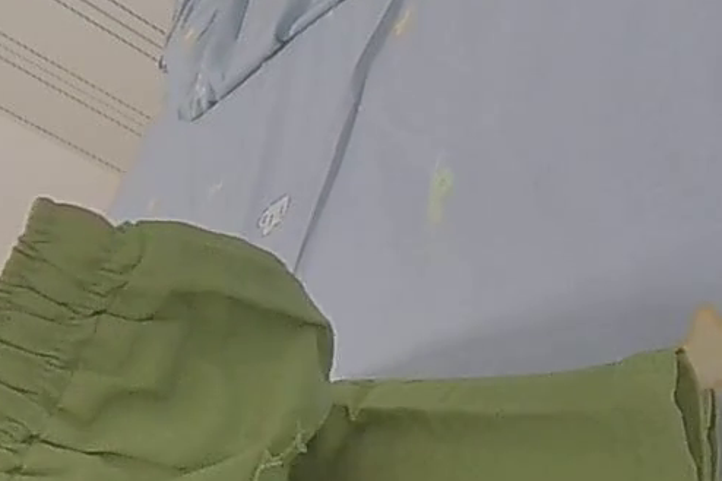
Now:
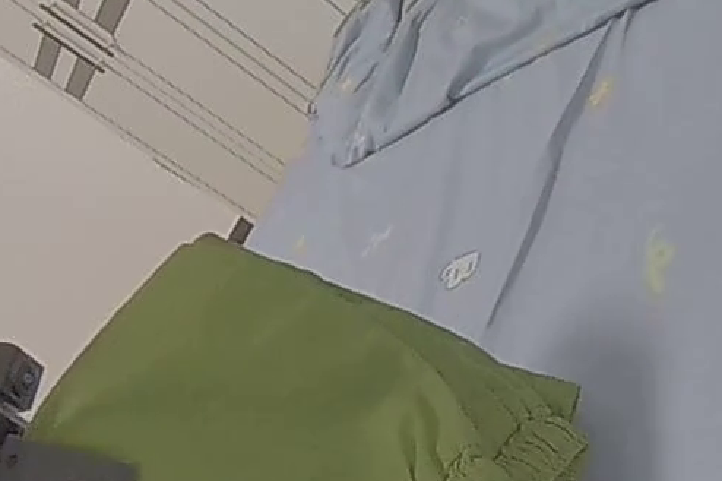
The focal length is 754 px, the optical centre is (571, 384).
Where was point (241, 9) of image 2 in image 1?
out of view
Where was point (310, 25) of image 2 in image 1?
out of view
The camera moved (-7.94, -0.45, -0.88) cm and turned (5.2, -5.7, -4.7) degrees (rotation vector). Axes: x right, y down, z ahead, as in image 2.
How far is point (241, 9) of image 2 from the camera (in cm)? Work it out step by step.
In image 1: out of view, so can't triangulate
Depth by eye ~ 155.6 cm
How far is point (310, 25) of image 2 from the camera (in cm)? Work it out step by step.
In image 1: out of view, so can't triangulate
Depth by eye ~ 156.7 cm
